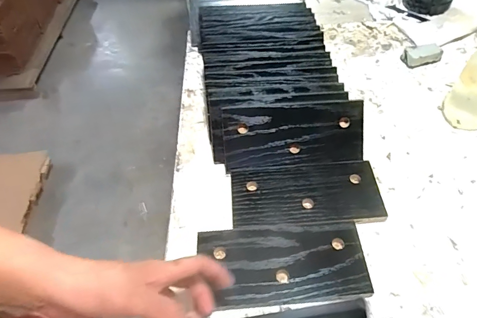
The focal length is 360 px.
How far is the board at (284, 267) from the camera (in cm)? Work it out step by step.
Endpoints: (197, 253), (359, 241)
Real span ≈ 19.7 cm
Apparent span = √((359 − 197)² + (253 − 241)²) = 162 px
Depth = focal length × real span ÷ apparent span = 360 × 19.7 ÷ 162 = 43.8 cm
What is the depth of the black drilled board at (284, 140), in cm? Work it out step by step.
Endpoints: (223, 141), (362, 131)
Real span ≈ 20.4 cm
Apparent span = √((362 − 223)² + (141 − 131)²) = 139 px
Depth = focal length × real span ÷ apparent span = 360 × 20.4 ÷ 139 = 52.8 cm
